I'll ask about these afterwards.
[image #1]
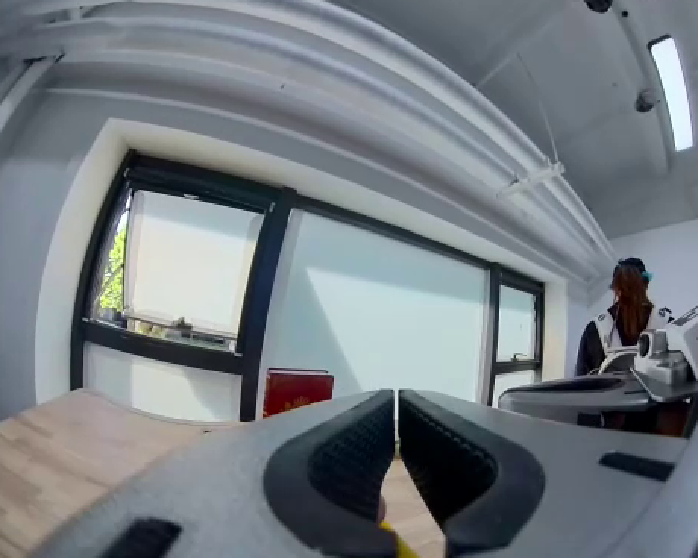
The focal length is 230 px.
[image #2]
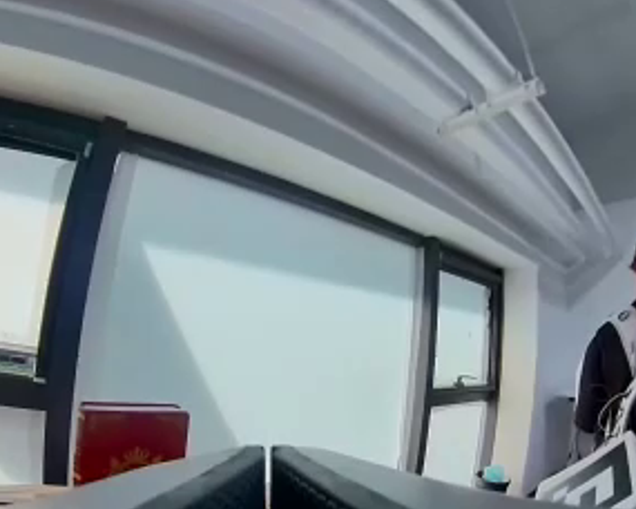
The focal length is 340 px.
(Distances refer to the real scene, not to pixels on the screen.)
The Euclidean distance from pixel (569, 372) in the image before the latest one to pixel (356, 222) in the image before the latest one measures 2.44 m.
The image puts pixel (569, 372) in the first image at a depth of 1.51 m.
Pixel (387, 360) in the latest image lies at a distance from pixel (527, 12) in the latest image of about 2.36 m.
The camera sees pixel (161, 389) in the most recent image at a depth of 1.00 m.
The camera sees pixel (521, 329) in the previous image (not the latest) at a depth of 1.75 m.
